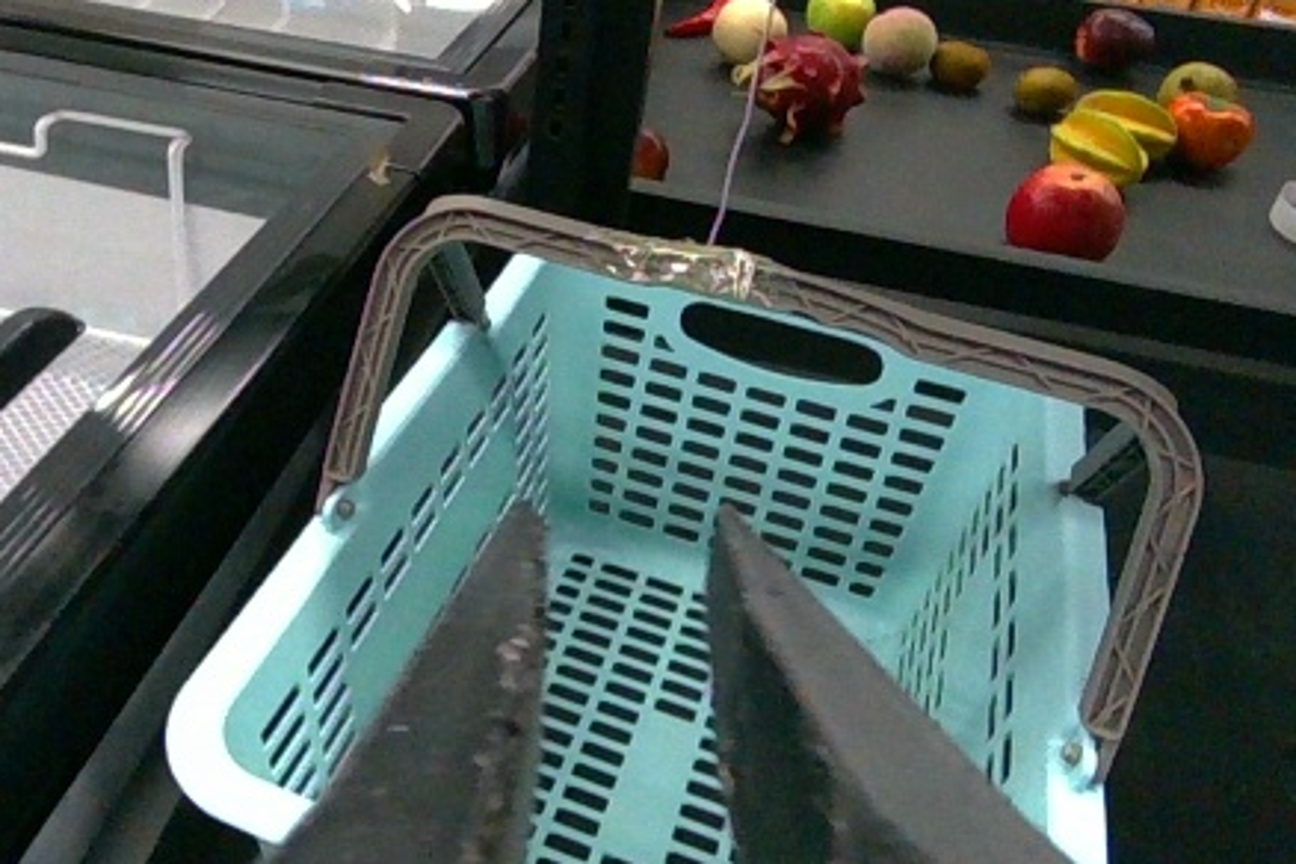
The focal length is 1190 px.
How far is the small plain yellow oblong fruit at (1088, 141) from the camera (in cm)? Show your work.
Real size ≈ 9.6 cm
Endpoints: (1051, 128), (1146, 161)
Size in pixels = √((1146 - 1051)² + (161 - 128)²) = 101 px
Distance from the camera = focal length × real size / size in pixels = 1190 × 9.6 / 101 = 113.1 cm
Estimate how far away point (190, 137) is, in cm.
86.9
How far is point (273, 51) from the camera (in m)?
0.923
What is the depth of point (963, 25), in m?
1.519
